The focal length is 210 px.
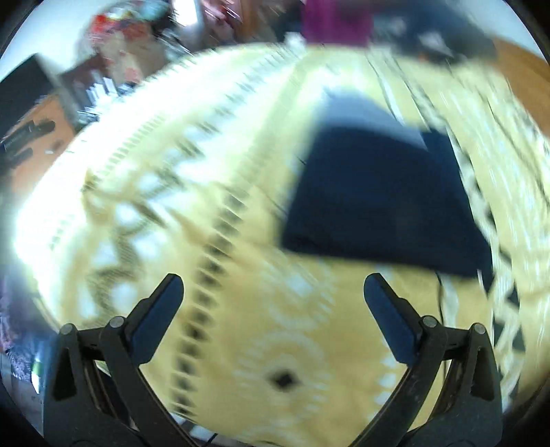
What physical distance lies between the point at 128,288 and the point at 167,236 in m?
0.087

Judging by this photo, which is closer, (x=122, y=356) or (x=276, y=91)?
(x=122, y=356)

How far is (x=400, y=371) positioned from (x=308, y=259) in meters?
0.164

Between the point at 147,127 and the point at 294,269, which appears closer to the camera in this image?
the point at 294,269

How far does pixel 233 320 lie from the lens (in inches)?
7.69

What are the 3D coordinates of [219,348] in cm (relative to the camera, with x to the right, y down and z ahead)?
(-5.2, 12.7, 17.4)

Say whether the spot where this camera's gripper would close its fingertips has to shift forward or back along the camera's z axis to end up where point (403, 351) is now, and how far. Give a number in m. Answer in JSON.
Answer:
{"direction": "back", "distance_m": 0.067}

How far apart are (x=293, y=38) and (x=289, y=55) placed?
1.988 feet

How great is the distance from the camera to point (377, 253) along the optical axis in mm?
202

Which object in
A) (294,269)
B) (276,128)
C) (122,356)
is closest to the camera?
(122,356)

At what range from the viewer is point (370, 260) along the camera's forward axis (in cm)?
20.6

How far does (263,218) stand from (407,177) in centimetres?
21.5

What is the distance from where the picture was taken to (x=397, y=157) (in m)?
0.278

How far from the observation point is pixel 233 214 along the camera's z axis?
27.6cm

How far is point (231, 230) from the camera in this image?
26.0 centimetres

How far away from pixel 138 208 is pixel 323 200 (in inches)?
10.48

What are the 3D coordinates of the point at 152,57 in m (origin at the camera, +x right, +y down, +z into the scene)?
(-1.015, -1.372, 1.161)

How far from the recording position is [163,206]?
0.279 metres

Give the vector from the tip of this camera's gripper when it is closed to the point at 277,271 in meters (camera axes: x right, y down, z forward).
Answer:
(0.005, 0.021, 0.098)

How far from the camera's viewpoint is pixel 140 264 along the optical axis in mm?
222

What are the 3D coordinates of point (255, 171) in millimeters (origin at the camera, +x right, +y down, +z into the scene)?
(-26, -76, 326)

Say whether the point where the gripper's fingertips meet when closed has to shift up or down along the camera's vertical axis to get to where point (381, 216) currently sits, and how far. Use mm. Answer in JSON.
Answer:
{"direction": "up", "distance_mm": 41}

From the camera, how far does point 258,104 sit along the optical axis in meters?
0.467

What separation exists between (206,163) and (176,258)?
18.1 cm

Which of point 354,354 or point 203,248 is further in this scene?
point 203,248

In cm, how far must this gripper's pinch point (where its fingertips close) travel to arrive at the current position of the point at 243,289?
9.9

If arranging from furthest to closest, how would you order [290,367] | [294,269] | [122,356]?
[294,269] → [290,367] → [122,356]
